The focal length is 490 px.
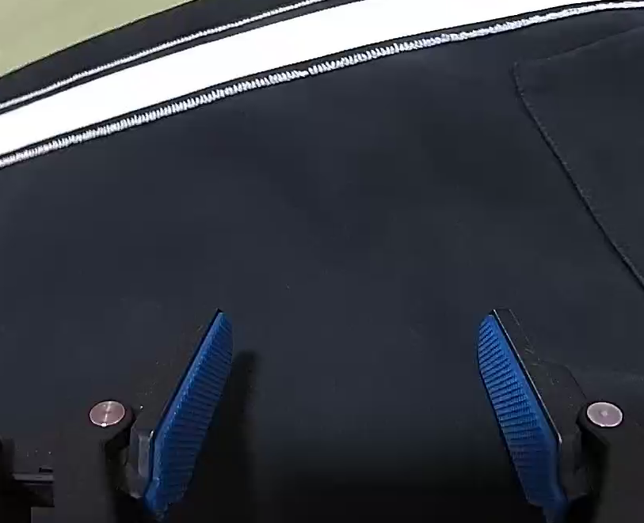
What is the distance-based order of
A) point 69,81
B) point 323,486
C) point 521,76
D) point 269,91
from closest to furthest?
point 323,486
point 521,76
point 269,91
point 69,81

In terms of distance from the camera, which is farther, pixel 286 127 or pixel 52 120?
pixel 52 120

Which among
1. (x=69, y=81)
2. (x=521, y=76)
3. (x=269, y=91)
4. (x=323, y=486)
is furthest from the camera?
(x=69, y=81)

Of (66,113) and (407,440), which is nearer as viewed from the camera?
(407,440)

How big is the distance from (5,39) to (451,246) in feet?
1.274

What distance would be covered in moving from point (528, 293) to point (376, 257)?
1.95 inches

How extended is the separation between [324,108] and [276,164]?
0.104ft

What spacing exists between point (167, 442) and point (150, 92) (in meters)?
0.186

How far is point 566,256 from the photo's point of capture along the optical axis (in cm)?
13.8

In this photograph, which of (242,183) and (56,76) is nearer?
(242,183)

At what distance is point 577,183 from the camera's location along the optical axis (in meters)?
0.147

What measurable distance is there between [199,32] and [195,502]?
0.686ft

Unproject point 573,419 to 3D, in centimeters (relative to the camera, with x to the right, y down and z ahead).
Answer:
(4.3, 2.9, 7.5)

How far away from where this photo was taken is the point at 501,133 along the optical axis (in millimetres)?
166

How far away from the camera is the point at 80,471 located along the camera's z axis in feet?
0.216

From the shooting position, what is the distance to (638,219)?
13.4cm

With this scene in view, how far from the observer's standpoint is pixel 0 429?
0.511ft

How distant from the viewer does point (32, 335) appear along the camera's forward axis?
0.173 m

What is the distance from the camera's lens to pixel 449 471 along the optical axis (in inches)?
4.76

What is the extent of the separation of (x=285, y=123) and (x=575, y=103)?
0.116 m

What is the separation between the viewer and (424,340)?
0.139 m

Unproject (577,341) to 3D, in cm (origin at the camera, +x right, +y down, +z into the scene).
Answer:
(7.2, 2.5, 12.5)

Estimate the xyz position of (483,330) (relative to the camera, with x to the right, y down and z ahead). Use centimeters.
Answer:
(3.9, 1.8, 11.5)
